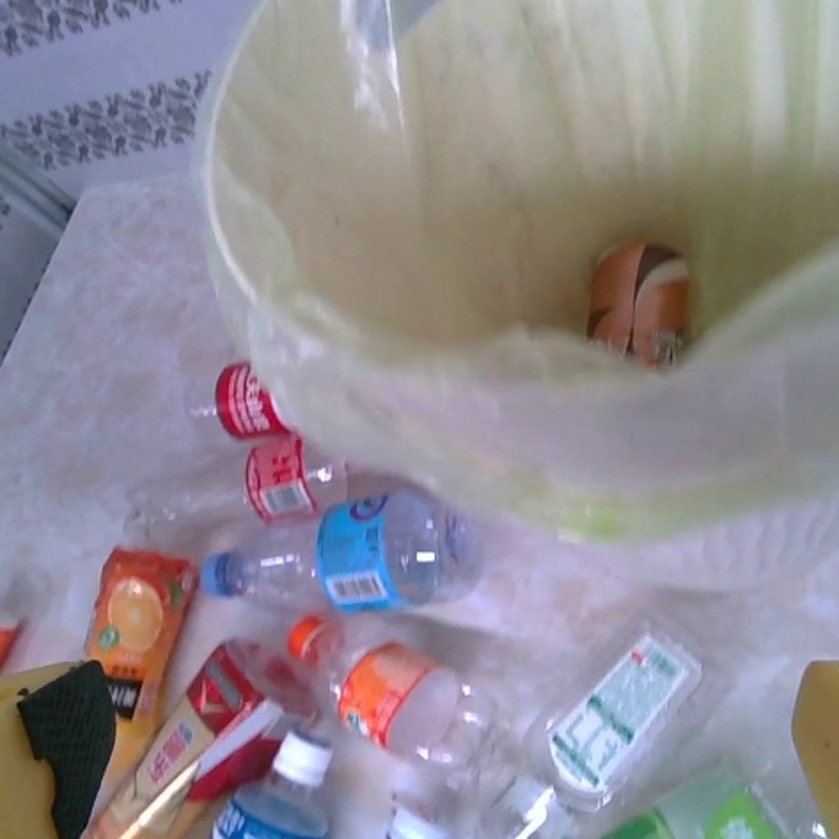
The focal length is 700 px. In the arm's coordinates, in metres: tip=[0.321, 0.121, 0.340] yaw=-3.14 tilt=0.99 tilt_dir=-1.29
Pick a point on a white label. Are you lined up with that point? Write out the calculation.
White label: at (651, 682)
Where the gripper would land if lowered straight down: (694, 767)
Gap right in the picture ≈ -0.008 m
Gap up in the picture ≈ 0.036 m
Picture right, in the arm's axes = (cos(yaw), sin(yaw)) = (cos(-3.14), sin(-3.14)) = (-1.000, -0.002)
Picture up, in the arm's axes = (-sin(yaw), cos(yaw)) = (0.002, -1.000)
Move = gap right · picture right + gap up · picture up = -0.008 · (-1.000, -0.002) + 0.036 · (0.002, -1.000) = (0.008, -0.036) m
Target = tip + move = (0.321, 0.121) + (0.008, -0.036) = (0.329, 0.085) m
Length of the move = √(0.008² + (-0.036)²) = 0.037 m
Lined up (within 0.02 m)? 0.037 ≥ 0.02, so no
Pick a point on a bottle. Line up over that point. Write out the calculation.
Bottle: at (391, 696)
Where the gripper would land if lowered straight down: (694, 767)
Gap right in the picture ≈ -0.148 m
Gap up in the picture ≈ 0.037 m
Picture right, in the arm's axes = (cos(yaw), sin(yaw)) = (cos(-3.14), sin(-3.14)) = (-1.000, -0.002)
Picture up, in the arm's axes = (-sin(yaw), cos(yaw)) = (0.002, -1.000)
Move = gap right · picture right + gap up · picture up = -0.148 · (-1.000, -0.002) + 0.037 · (0.002, -1.000) = (0.148, -0.037) m
Target = tip + move = (0.321, 0.121) + (0.148, -0.037) = (0.469, 0.084) m
Length of the move = √(0.148² + (-0.037)²) = 0.153 m
Lined up before the move (within 0.02 m)? 0.153 ≥ 0.02, so no
